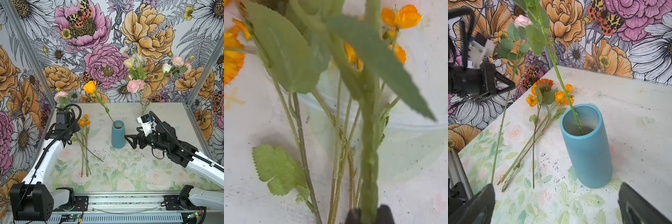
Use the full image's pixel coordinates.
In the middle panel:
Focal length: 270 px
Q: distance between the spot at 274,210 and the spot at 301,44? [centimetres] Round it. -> about 15 centimetres
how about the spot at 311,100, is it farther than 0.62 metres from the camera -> no
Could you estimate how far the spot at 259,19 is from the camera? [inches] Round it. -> about 10 inches
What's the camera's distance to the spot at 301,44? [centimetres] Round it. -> about 24 centimetres
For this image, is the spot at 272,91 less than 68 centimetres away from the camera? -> yes
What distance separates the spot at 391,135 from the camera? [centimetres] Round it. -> about 32 centimetres
